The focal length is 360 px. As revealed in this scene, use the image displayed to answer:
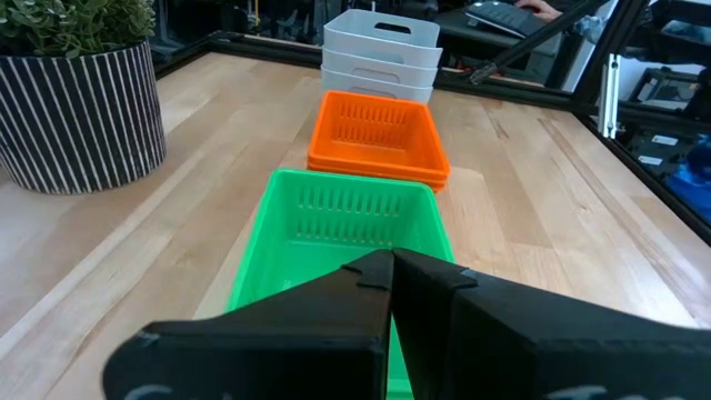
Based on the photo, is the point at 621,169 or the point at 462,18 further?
the point at 462,18

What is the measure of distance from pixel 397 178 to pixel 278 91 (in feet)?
1.21

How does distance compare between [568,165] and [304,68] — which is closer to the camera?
[568,165]

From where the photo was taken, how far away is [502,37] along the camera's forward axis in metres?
0.88

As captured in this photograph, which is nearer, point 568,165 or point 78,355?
point 78,355

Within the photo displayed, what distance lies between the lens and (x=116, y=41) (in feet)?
0.93

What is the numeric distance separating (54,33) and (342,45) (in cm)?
26.7

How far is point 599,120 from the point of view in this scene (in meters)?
0.62

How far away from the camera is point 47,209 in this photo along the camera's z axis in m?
0.30

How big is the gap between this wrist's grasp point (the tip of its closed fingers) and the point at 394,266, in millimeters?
21

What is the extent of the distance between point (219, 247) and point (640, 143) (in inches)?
31.01

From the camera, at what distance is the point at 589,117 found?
0.67 metres

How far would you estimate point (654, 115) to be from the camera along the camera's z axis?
67.2 centimetres

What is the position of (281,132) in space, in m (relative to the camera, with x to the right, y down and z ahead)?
(-0.101, -0.093, 0.471)

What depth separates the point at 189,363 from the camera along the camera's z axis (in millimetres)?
35

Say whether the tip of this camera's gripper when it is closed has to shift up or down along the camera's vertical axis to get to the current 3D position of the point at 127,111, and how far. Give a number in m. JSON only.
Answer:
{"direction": "up", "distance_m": 0.098}

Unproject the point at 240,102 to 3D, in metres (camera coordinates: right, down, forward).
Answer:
(-0.175, -0.149, 0.530)

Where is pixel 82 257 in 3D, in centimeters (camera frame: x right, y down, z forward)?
(-20.7, 4.0, 26.7)

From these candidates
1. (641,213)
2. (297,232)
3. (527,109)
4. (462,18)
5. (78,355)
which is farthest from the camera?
(462,18)

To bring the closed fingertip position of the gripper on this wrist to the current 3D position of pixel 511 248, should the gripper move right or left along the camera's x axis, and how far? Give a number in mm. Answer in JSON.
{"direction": "right", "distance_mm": 138}

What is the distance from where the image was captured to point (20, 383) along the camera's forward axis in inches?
7.49

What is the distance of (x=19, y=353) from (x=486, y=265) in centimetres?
33.2

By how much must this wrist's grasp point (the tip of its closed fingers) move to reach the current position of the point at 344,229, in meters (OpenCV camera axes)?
(-0.021, 0.002, 0.183)

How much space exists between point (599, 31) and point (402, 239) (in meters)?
0.63

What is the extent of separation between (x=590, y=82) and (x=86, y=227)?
783 millimetres

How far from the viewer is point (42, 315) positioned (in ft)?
0.73

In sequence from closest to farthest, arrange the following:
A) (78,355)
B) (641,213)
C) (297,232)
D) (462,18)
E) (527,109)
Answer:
(78,355) → (297,232) → (641,213) → (527,109) → (462,18)
